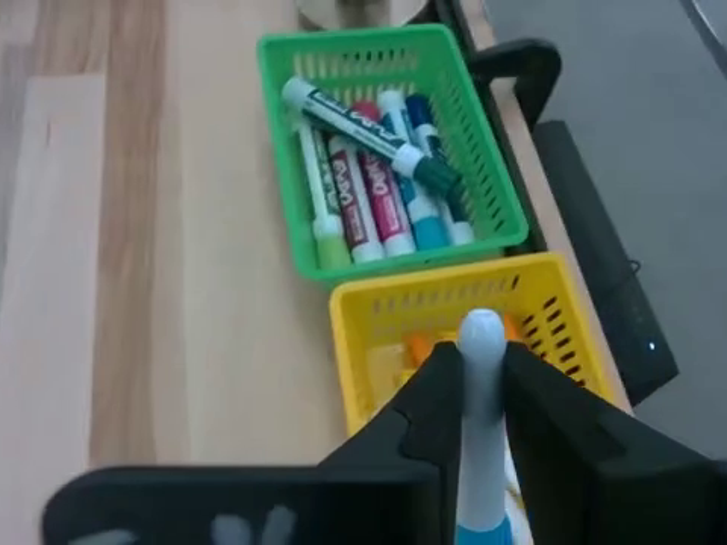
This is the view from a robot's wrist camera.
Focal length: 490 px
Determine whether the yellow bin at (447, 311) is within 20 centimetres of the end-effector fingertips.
yes
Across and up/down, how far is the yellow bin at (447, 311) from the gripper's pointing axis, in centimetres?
It's 0.3 centimetres to the left and 5.1 centimetres down.
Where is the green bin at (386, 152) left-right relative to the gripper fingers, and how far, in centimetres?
Estimate: 3.7 centimetres to the left.
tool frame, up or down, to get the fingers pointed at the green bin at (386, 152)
In the tool frame, the vertical direction toward the green bin at (386, 152) is up.
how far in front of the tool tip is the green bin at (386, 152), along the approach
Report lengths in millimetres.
The green bin at (386, 152): 187 millimetres.
